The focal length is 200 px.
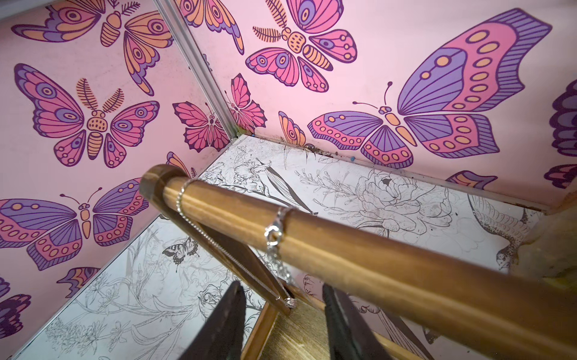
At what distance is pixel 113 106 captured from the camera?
0.434 m

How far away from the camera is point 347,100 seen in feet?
1.197

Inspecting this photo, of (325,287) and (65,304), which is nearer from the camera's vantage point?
(325,287)

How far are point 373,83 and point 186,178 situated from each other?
0.317 meters

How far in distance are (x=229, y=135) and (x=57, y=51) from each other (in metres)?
0.388

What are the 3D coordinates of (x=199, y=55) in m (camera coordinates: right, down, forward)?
(-0.213, -0.287, 0.515)

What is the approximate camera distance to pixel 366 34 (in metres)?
0.280

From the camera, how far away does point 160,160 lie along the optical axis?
532 millimetres

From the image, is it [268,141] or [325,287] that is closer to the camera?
[325,287]

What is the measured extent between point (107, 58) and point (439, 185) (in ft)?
2.154

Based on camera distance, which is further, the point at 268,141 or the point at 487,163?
the point at 268,141

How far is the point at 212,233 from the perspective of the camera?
13.1 cm

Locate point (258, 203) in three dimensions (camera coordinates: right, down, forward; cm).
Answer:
(-0.9, 1.0, 7.7)

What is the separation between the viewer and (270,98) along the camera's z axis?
48.0 cm

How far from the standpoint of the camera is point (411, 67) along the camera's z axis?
274 millimetres

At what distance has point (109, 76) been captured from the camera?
1.365ft

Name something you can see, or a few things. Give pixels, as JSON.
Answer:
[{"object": "silver necklace", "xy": [274, 232]}]

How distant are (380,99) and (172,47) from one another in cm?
48.7
